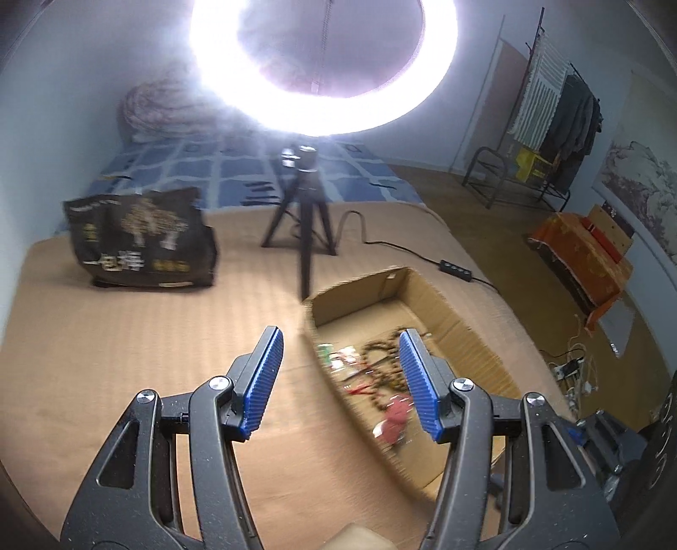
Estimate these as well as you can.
1. how far point column 220, row 108 from the box at column 461, row 334
39.8 inches.
2. Please estimate how far point column 345, row 275 lies from point column 523, row 232.
65.8 inches.
3. Who's farther from the camera here, the box at column 461, row 334 or point column 217, row 388?
The box at column 461, row 334.
